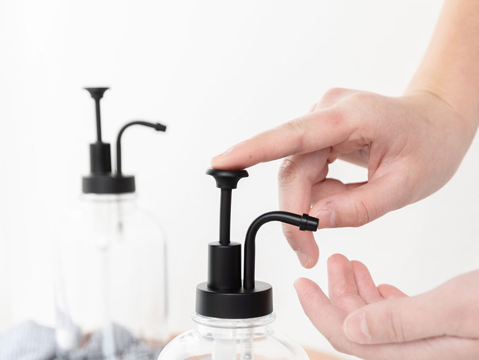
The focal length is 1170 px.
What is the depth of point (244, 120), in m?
0.864
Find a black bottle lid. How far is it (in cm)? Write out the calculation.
Pixel: (228, 260)
Edge pixels: (229, 318), (246, 172)
Apparent span = sqrt((246 - 229)**2 + (318 - 172)**2) = 147 px
Real span ~ 6.8 cm
Depth = focal length * real span / apparent span = 1170 * 6.8 / 147 = 54.1 cm
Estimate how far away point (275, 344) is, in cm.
58.8
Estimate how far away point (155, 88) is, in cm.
87.0
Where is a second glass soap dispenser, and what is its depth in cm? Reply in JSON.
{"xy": [109, 286], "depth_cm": 84.4}
